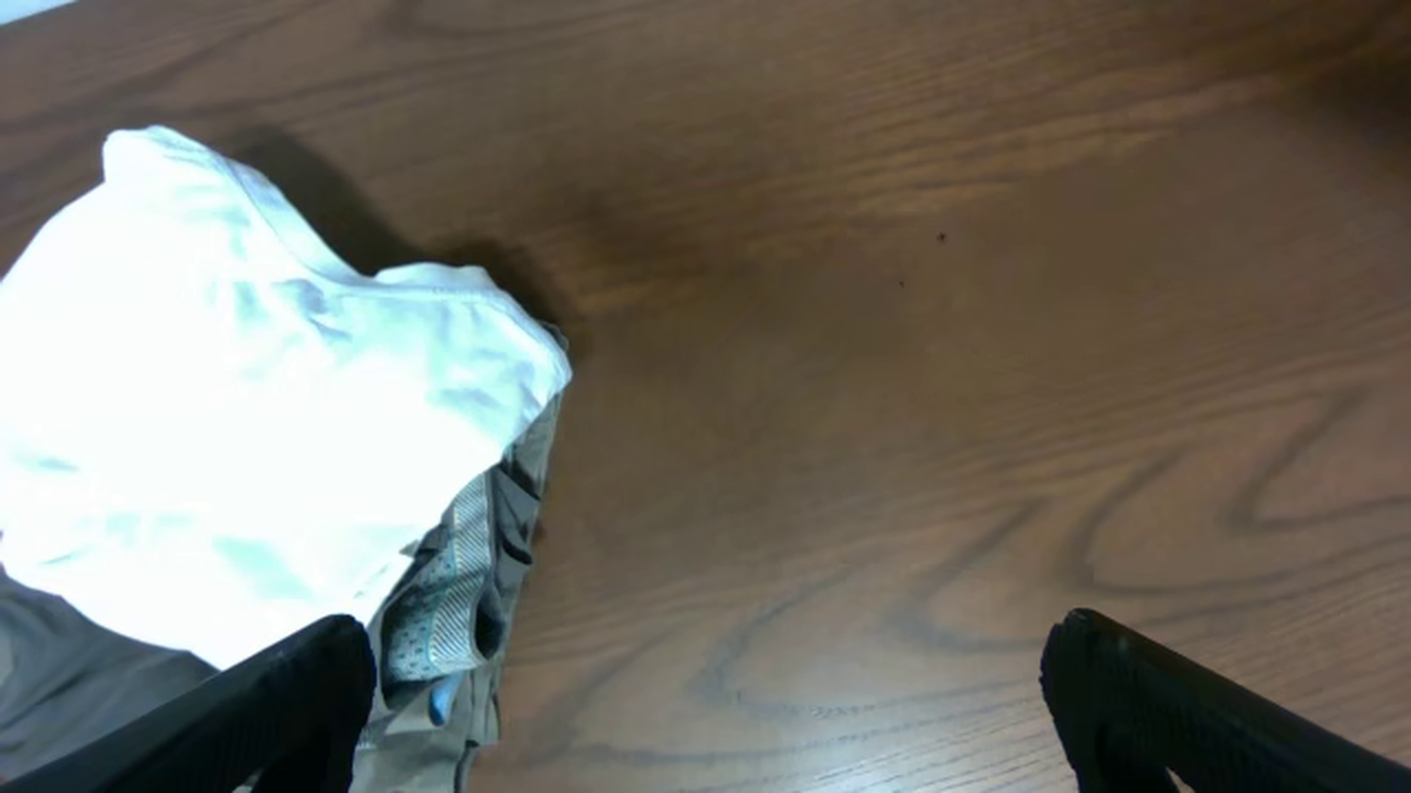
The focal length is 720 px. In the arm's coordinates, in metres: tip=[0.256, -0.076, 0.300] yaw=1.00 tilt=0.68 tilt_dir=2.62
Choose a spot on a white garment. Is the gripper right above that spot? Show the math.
White garment: pixel (261, 399)
Where the gripper would land: (731, 580)
Error right in the image ≈ -0.205 m
Error up in the image ≈ 0.079 m
Image right, in the arm's axes = (cos(yaw), sin(yaw)) = (cos(1.00), sin(1.00)) = (0.540, 0.841)
Image up, in the arm's axes = (-sin(yaw), cos(yaw)) = (-0.841, 0.540)
Move = error right * image right + error up * image up = -0.205 * (0.540, 0.841) + 0.079 * (-0.841, 0.540) = (-0.177, -0.130) m
New position = tip + move = (0.256, -0.076) + (-0.177, -0.130) = (0.079, -0.206) m
Distance to move = sqrt((-0.177)^2 + (-0.130)^2) = 0.220 m
Lined up (within 0.02 m)? 0.220 >= 0.02, so no
